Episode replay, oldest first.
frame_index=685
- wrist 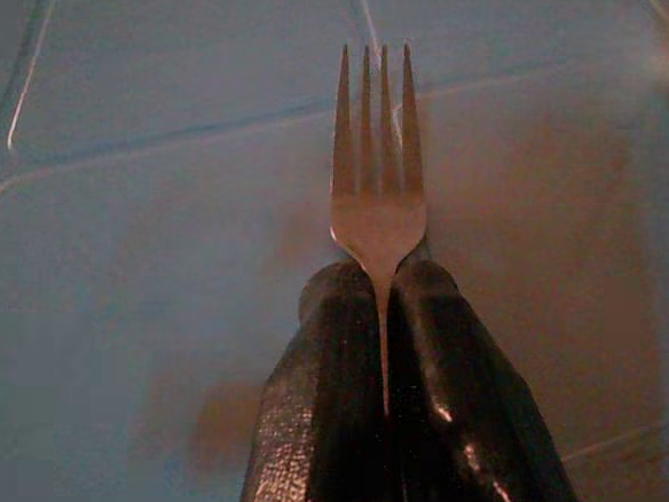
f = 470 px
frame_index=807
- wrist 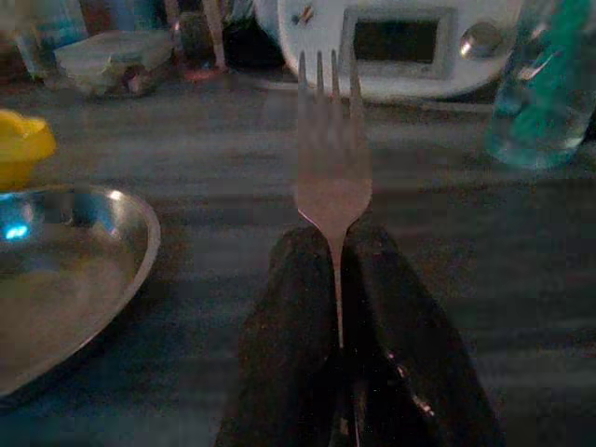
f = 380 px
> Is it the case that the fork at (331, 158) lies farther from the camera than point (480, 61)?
No
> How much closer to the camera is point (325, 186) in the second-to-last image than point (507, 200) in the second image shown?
131 millimetres
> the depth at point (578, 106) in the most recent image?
About 251 millimetres
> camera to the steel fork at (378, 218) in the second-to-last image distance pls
About 111 millimetres
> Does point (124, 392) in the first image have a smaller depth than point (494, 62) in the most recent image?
Yes
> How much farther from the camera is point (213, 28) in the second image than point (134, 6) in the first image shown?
381 millimetres
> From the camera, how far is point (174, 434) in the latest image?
About 132 millimetres
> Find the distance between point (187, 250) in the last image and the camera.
About 213 millimetres
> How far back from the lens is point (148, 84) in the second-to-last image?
About 135 millimetres
